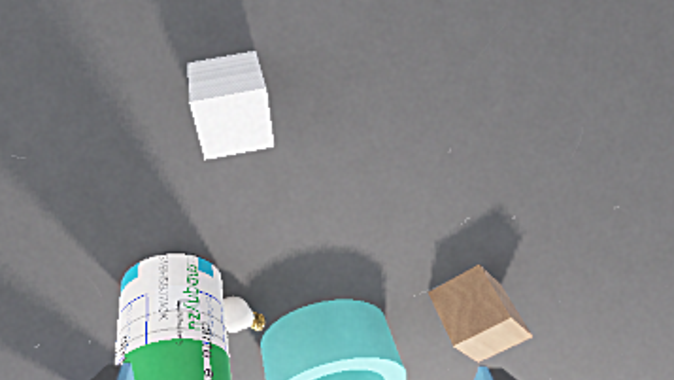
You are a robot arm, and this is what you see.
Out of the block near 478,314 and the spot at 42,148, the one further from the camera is the block near 478,314.
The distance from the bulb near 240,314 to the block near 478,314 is 7.0 inches.
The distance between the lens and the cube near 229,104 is 7.5 inches.
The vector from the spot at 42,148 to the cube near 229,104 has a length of 4.1 inches.
